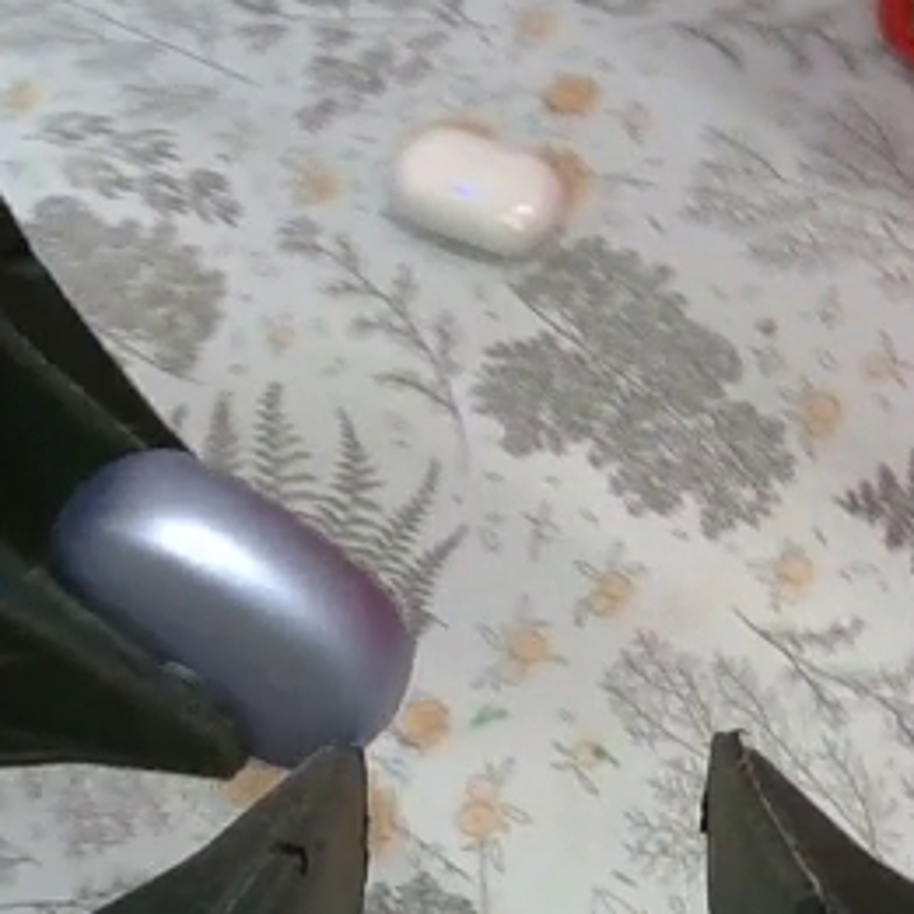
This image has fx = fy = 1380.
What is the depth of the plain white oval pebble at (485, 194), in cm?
52.8
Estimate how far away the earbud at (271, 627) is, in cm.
21.9
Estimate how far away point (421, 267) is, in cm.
52.1
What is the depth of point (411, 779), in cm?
46.2
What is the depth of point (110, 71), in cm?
57.4
